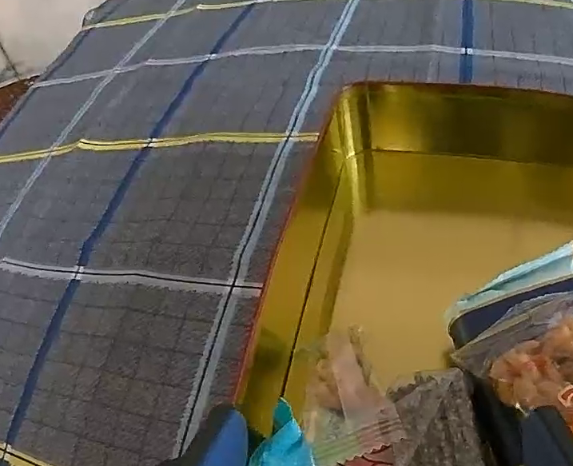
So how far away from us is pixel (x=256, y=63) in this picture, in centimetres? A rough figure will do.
~37 cm.

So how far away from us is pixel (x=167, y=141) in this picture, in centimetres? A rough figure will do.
~33 cm.

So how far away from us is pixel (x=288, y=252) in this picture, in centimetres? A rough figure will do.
~19 cm.

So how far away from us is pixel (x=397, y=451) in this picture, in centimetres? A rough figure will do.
~13 cm.

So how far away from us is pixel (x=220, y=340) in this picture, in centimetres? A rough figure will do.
~22 cm.

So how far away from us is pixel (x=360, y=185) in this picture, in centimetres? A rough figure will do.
~26 cm.

